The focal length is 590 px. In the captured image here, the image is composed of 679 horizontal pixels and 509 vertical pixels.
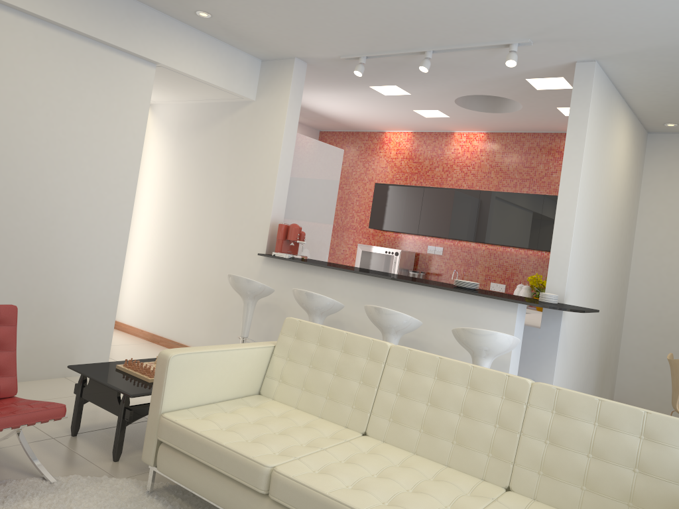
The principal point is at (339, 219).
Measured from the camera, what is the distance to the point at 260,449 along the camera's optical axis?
2703mm

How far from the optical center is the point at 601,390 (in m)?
6.05

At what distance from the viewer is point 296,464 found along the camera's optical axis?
259 cm

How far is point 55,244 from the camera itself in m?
4.67

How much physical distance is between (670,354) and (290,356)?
3.55 metres

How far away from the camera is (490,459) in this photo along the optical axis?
272cm

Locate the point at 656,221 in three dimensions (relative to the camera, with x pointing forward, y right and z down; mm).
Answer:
(6567, 3550, 21)

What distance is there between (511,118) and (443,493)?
537 centimetres

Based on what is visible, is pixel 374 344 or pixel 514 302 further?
pixel 514 302

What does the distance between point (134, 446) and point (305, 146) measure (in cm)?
362

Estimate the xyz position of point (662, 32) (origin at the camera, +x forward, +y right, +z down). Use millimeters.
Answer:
(4060, 2236, -1294)

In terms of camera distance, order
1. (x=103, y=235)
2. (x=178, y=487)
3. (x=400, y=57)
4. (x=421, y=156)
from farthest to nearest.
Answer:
(x=421, y=156) → (x=400, y=57) → (x=103, y=235) → (x=178, y=487)

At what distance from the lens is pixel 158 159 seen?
22.9 ft

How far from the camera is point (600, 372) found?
5.94 metres

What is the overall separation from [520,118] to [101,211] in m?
4.76

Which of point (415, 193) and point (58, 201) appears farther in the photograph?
point (415, 193)

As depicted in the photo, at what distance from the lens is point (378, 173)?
29.0 ft

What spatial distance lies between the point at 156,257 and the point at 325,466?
15.4 feet

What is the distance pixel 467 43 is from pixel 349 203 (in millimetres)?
4550

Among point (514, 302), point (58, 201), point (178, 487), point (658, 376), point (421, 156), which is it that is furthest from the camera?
point (421, 156)

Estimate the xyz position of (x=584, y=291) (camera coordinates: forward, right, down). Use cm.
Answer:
(514, 214, 63)

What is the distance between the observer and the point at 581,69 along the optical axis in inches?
189

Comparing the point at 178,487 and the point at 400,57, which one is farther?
the point at 400,57
